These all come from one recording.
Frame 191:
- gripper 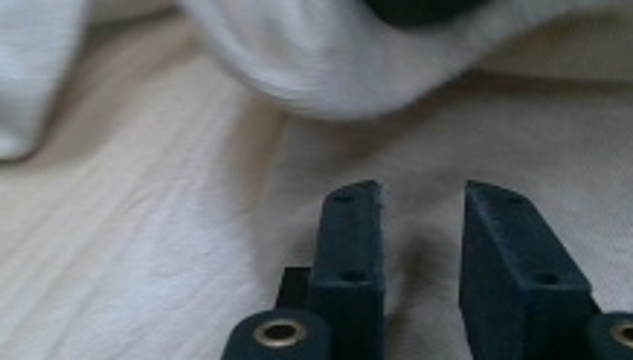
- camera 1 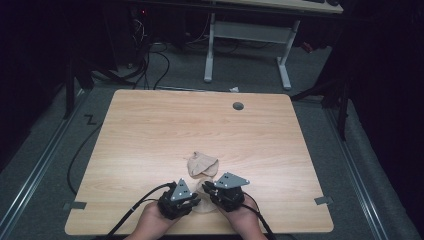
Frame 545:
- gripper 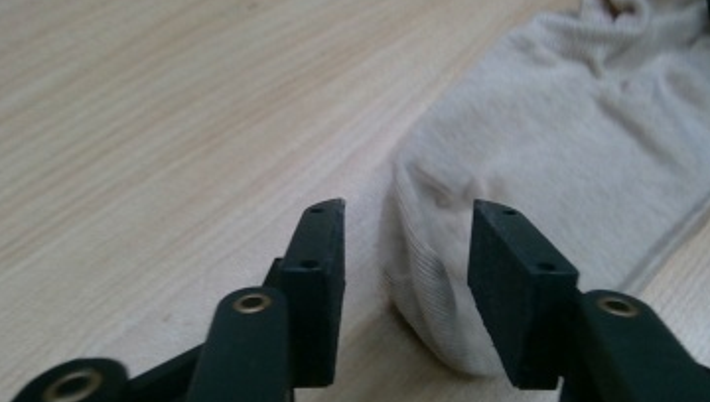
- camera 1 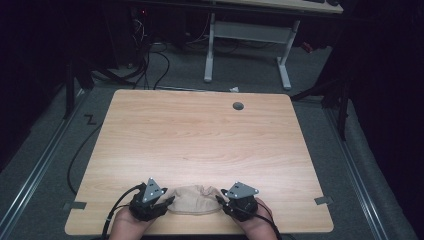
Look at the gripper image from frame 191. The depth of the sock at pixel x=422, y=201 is 12.1 cm.
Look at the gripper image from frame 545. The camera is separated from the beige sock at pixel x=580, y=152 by 15.4 cm.
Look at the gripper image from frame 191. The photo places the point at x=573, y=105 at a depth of 13.9 cm.
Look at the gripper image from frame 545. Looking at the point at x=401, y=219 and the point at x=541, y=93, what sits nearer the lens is the point at x=401, y=219.
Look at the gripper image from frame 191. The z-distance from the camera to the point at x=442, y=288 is 10.7 cm.
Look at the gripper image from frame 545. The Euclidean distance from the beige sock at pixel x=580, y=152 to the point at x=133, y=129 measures 17.0 cm.
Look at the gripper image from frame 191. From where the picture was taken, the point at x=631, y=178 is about 13.5 cm away.
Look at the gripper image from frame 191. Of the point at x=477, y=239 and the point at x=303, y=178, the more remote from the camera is the point at x=303, y=178.
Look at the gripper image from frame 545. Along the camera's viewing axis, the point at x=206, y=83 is 18.1 cm out.
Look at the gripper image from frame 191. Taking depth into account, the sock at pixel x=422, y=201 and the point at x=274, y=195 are 3.2 cm apart.
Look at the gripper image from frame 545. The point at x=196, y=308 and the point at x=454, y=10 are 17.4 cm apart.
